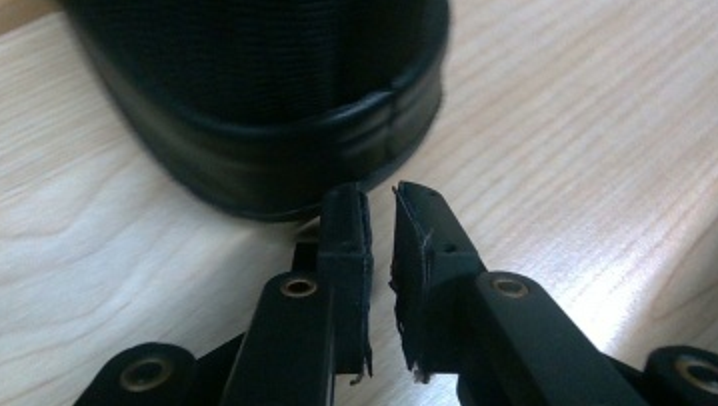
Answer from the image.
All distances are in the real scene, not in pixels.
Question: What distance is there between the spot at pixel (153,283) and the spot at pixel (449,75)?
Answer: 11.2cm

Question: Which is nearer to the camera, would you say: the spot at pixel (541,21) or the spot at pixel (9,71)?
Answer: The spot at pixel (9,71)

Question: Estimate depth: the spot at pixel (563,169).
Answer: 14.0cm

